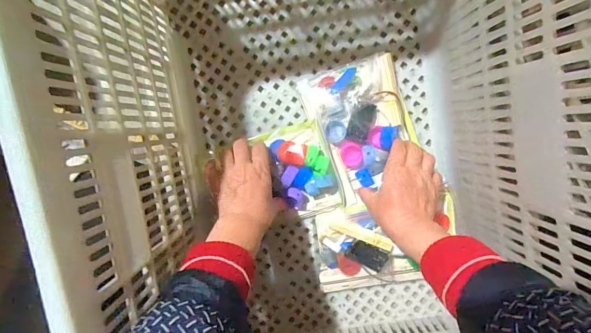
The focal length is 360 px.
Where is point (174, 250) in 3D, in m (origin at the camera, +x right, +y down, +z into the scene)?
(-0.145, 0.101, 0.427)

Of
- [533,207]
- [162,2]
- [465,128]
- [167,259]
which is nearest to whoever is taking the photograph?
[533,207]

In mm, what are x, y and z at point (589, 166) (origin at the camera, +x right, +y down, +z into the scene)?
(223, 0, 270)

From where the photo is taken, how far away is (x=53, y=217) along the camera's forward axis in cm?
24.8

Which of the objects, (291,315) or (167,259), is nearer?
(167,259)

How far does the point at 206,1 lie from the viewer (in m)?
0.517

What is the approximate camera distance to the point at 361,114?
1.677 ft

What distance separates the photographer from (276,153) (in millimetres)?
511

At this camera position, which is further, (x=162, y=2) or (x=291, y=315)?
(x=291, y=315)

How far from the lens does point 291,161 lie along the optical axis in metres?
0.508

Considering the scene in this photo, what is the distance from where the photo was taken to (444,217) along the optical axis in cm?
52.7

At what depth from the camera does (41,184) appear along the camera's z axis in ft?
0.796

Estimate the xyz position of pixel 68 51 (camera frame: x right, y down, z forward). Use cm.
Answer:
(-18.7, -9.5, 29.4)

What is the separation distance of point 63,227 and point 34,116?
0.081 meters

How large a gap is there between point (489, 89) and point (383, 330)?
378mm

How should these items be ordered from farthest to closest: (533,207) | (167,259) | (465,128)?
(465,128) → (167,259) → (533,207)

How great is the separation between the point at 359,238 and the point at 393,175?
0.415ft

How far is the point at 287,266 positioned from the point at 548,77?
412 millimetres

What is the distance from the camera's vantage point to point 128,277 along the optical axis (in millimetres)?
325

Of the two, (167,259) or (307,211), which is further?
(307,211)

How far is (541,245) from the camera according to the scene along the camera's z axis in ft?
1.113

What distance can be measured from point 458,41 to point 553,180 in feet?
0.669

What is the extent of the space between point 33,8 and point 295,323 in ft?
1.688
